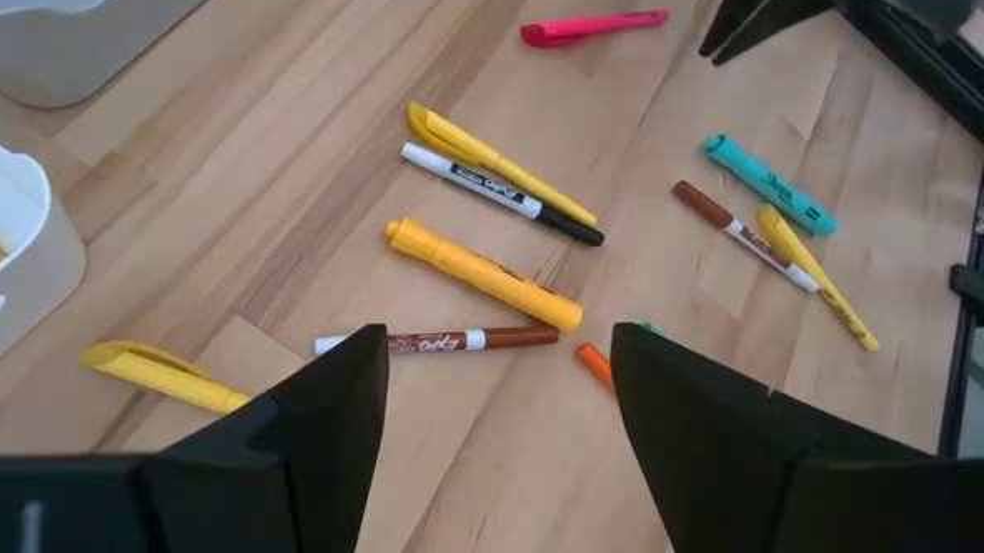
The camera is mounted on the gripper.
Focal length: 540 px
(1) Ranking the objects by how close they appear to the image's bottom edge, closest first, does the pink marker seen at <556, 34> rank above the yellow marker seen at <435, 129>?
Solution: no
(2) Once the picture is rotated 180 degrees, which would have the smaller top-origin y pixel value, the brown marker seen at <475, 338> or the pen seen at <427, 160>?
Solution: the brown marker
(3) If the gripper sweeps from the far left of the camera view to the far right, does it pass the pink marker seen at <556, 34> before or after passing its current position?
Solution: after
